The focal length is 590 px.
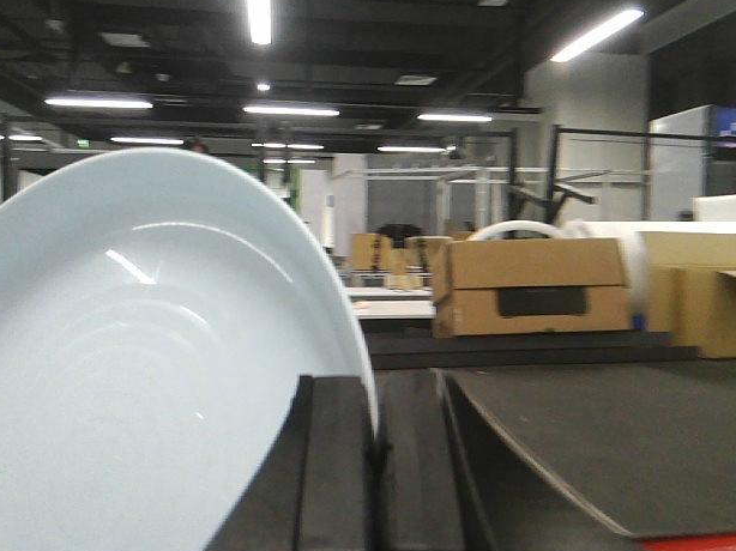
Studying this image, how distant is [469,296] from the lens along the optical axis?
1505 mm

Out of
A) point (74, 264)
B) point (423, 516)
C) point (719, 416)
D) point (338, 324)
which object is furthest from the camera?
point (719, 416)

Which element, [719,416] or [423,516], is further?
[719,416]

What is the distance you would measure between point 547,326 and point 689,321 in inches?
15.27

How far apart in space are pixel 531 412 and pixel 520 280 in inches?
20.16

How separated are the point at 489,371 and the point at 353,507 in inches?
52.93

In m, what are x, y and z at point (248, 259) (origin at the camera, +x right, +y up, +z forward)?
(-0.034, 0.005, 0.171)

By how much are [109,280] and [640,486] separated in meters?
0.769

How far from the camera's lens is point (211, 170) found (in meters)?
0.166

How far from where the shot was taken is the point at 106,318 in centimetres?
17.7

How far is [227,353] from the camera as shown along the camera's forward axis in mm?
168

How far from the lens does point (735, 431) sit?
0.964 meters

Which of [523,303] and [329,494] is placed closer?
[329,494]

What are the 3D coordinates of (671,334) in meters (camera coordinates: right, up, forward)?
(0.787, -0.153, 1.563)

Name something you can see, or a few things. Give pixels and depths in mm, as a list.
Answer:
- plate (145, 381): 169 mm

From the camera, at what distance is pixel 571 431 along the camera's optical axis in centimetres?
96.7

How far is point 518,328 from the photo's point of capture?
1.507m

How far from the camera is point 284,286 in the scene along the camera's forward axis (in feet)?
0.546
